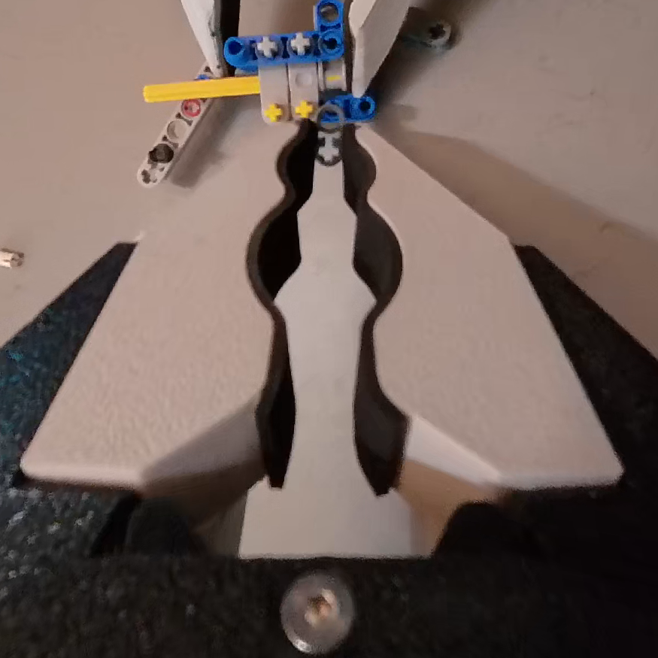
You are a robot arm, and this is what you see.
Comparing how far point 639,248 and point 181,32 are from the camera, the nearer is point 639,248.
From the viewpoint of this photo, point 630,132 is 15.2 cm away.
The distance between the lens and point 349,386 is 18.4 cm.
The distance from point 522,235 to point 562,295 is 8.1 cm.
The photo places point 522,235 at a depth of 16.4 cm.
